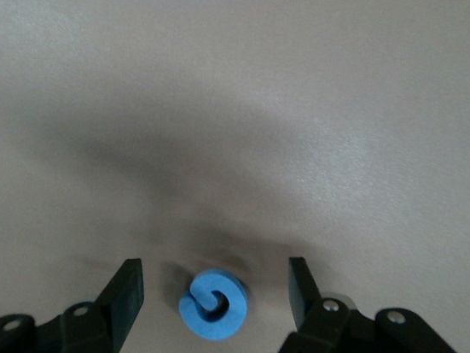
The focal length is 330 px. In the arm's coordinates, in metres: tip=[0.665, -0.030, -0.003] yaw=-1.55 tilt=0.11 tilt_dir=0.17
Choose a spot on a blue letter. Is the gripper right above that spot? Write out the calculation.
Blue letter: pixel (213, 304)
Where the gripper would land: (215, 269)
Offset right in the image: about -0.001 m
Offset up in the image: about -0.014 m
Image right, in the arm's axes = (cos(yaw), sin(yaw)) = (cos(-1.55), sin(-1.55)) = (0.021, -1.000)
Image up, in the arm's axes = (-sin(yaw), cos(yaw)) = (1.000, 0.021)
Move = offset right * image right + offset up * image up = -0.001 * (0.021, -1.000) + (-0.014) * (1.000, 0.021) = (-0.014, 0.001) m
New position = tip + move = (0.665, -0.030) + (-0.014, 0.001) = (0.651, -0.029) m
Length of the move = sqrt((-0.014)^2 + 0.001^2) = 0.014 m
Lined up (within 0.02 m)? 0.014 < 0.02, so yes
